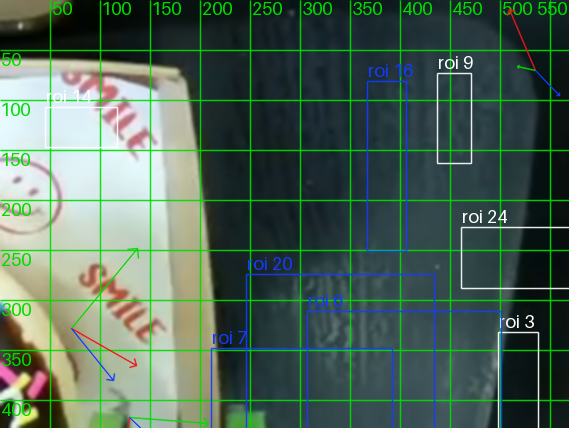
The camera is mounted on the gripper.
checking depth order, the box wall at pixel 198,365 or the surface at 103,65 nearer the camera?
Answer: The surface at 103,65, by the look of it.
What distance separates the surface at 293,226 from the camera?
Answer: Somewhere near 6.0in.
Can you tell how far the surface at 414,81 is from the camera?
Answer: Its depth is about 5.5in.
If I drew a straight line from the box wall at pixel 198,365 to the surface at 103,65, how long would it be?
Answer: Best guess: 2.3in.
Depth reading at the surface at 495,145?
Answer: About 5.8in from the camera.
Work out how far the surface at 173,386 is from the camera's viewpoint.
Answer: Estimated at 6.0in.
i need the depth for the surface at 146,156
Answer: The depth is 5.2in.
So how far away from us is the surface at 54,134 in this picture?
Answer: Close to 5.1in.
